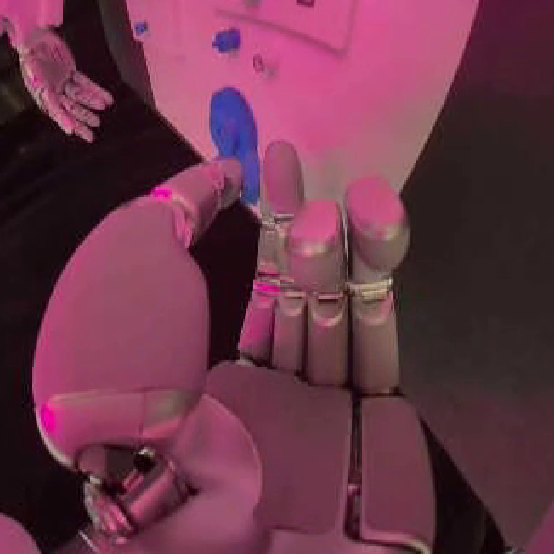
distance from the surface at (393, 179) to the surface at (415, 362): 14.5 centimetres
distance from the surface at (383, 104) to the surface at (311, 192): 8.5 centimetres
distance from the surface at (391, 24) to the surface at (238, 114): 13.6 centimetres
